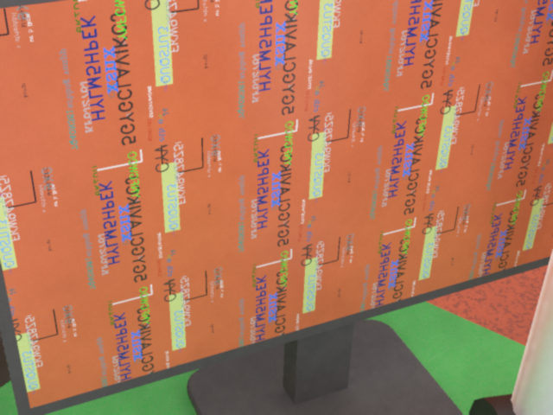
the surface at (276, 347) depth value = 32.1 inches
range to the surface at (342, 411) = 29.5 inches
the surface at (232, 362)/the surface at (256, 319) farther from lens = the surface at (232, 362)
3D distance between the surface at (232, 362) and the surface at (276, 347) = 1.8 inches
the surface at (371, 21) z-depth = 22.0 inches
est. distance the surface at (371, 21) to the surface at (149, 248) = 8.5 inches
